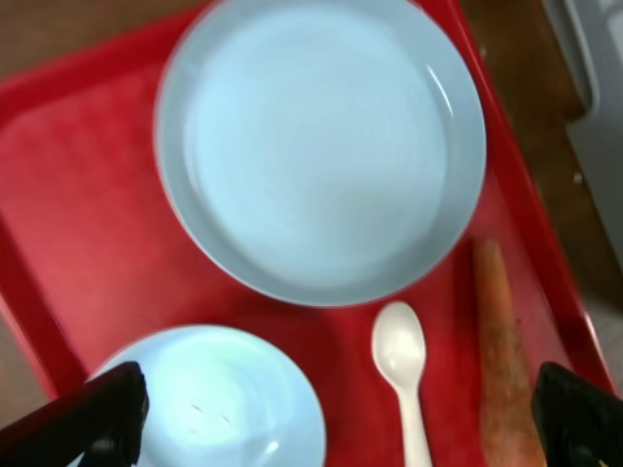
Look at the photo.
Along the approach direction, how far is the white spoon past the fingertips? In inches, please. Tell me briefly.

Something like 5.0 inches.

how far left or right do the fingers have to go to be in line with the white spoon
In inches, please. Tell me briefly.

My estimate is 1.3 inches right.

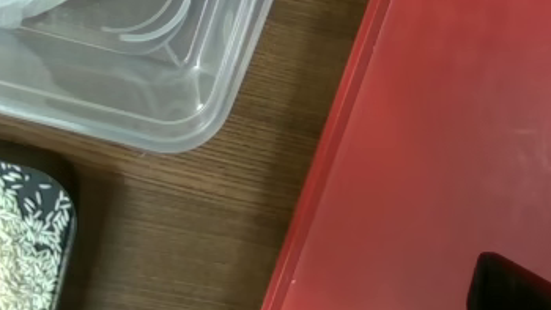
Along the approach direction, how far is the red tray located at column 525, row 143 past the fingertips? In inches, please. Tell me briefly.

Something like 6.5 inches.

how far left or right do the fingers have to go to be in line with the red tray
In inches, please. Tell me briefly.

My estimate is 6.3 inches right.

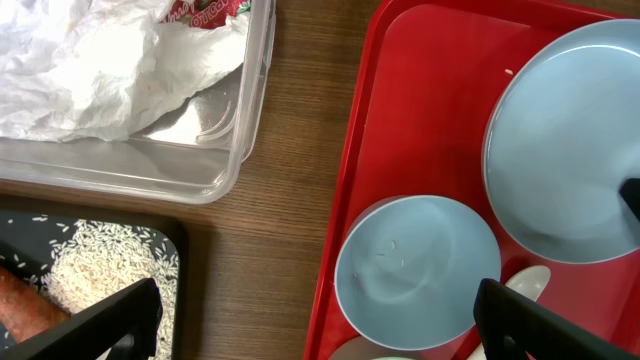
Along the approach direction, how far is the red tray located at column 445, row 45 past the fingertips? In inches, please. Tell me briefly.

Something like 7.5 inches.

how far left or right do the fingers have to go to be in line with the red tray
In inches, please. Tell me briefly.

My estimate is 3.7 inches right.

